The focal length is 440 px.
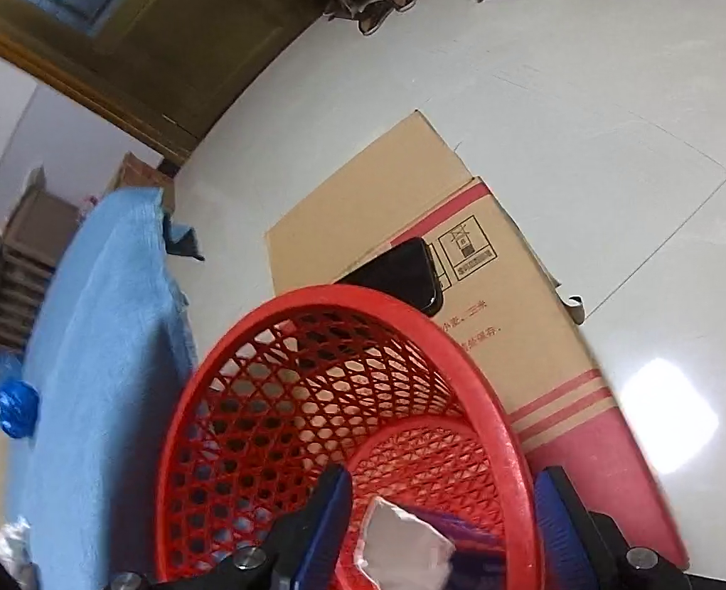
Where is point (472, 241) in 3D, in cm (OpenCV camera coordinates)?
(8.3, -4.2, 32.8)

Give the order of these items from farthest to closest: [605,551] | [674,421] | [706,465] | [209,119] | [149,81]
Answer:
1. [209,119]
2. [149,81]
3. [674,421]
4. [706,465]
5. [605,551]

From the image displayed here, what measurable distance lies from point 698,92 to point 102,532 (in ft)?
3.762

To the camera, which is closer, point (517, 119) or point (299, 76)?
point (517, 119)

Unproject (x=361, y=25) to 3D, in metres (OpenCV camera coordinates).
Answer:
(-0.057, -1.196, 1.678)

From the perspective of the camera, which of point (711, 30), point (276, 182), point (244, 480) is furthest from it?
point (276, 182)

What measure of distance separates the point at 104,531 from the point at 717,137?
1.042 meters

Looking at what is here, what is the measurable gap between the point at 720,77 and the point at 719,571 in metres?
0.983

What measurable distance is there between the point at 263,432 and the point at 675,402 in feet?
1.911

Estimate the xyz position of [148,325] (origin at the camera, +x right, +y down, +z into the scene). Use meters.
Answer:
(-0.145, 0.015, 0.270)

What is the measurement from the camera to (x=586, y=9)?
0.968 m

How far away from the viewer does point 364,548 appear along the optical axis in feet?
0.622

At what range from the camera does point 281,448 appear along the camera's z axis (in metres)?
0.288

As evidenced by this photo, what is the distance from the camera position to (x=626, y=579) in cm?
5.6

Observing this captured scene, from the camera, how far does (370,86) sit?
1.436 m

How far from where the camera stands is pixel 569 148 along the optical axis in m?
0.824

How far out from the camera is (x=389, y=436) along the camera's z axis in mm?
301

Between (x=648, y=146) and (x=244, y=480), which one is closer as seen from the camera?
(x=244, y=480)

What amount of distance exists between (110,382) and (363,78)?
152.4cm

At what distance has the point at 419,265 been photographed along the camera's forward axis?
341mm

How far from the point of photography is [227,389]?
25.7 cm

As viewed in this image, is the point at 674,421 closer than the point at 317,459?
No

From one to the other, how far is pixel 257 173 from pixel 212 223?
0.291 metres
